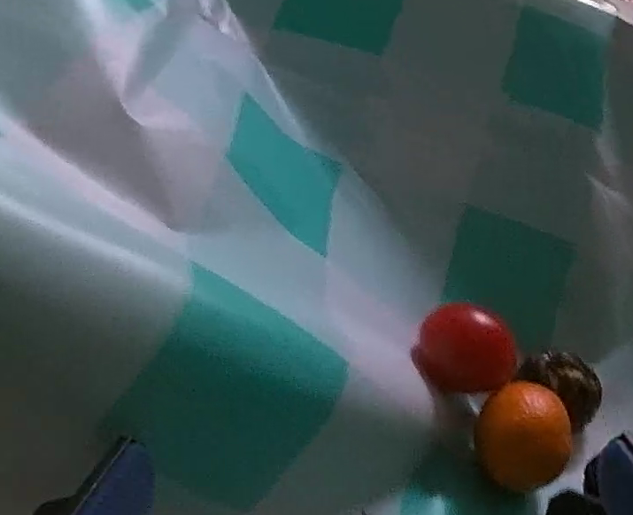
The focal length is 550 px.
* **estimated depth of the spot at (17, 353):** 0.09 meters
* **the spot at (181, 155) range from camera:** 0.16 meters
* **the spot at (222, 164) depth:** 0.18 meters
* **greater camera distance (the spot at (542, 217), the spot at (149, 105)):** the spot at (542, 217)
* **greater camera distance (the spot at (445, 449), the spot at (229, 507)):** the spot at (445, 449)
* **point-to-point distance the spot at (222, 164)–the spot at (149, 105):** 0.03 meters
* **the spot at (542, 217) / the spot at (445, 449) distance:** 0.12 meters
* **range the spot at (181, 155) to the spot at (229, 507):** 0.10 meters
